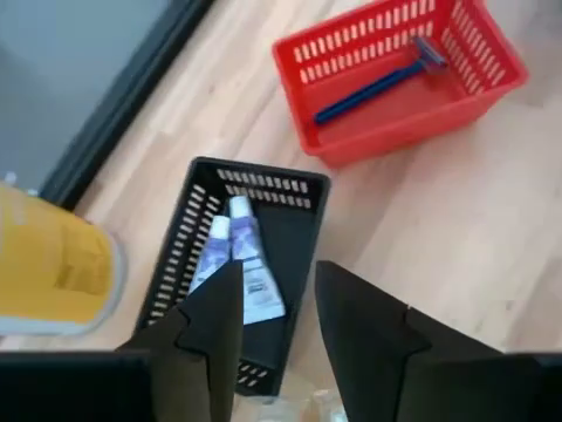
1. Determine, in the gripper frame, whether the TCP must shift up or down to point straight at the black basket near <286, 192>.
down
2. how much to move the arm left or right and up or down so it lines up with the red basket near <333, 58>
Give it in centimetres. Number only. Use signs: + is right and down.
6.5, -7.1
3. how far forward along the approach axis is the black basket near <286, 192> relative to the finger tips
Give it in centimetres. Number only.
19.2
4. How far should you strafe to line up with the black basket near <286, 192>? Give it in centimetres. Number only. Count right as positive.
2.0
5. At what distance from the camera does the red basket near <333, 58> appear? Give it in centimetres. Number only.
33.2
